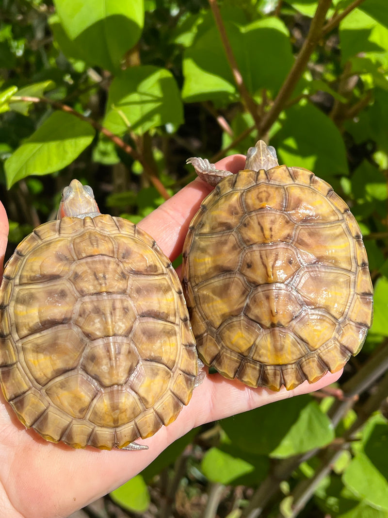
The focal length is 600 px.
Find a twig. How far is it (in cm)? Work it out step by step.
Location: (107, 134)
Endpoints: (15, 95), (169, 194)
Apparent span = √((169 − 15)² + (194 − 95)²) = 183 px
Actual span ≈ 8.9 cm
Distance from the camera = focal length × actual span ÷ apparent span = 600 × 8.9 ÷ 183 = 29.2 cm
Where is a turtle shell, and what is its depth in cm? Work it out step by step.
Location: (277, 277)
Endpoints: (275, 155), (287, 387)
Apparent span = √((287 − 275)² + (387 − 155)²) = 232 px
Actual span ≈ 11.0 cm
Distance from the camera = focal length × actual span ÷ apparent span = 600 × 11.0 ÷ 232 = 28.4 cm
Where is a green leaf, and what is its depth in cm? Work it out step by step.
Location: (280, 427)
Endpoints: (225, 432), (330, 424)
Apparent span = √((330 − 225)² + (432 − 424)²) = 105 px
Actual span ≈ 5.2 cm
Distance from the camera = focal length × actual span ÷ apparent span = 600 × 5.2 ÷ 105 = 29.7 cm
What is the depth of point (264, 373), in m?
0.281
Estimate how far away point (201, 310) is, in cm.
29.3
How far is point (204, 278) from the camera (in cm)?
29.1
